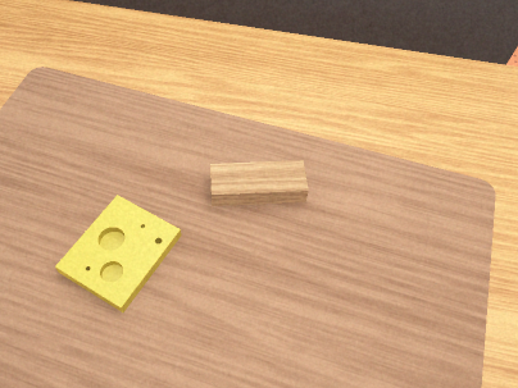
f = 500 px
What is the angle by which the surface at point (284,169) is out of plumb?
Around 90°.
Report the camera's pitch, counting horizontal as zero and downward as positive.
Around 56°.
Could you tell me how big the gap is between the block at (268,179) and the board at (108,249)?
Around 48 millimetres.
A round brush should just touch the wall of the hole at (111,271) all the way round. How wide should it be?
Around 23 millimetres.
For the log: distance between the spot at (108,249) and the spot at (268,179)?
Around 184 millimetres.
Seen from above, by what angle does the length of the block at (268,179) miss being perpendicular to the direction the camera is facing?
Around 5°.
